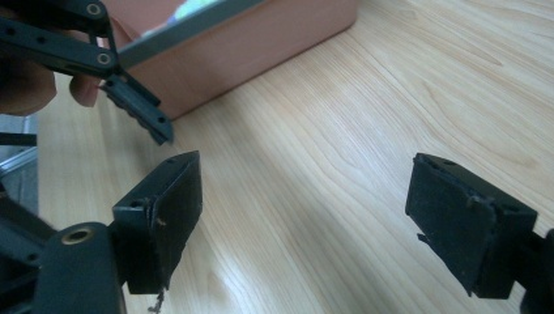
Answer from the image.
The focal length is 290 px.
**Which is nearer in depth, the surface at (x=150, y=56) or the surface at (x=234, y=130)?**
The surface at (x=150, y=56).

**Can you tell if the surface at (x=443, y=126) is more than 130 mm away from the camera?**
Yep.

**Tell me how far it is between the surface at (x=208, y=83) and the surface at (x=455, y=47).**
About 227 mm.

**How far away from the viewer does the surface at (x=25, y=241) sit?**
About 96 mm.

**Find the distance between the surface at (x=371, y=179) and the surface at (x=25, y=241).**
About 191 mm.

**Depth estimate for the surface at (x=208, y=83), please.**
About 264 mm.

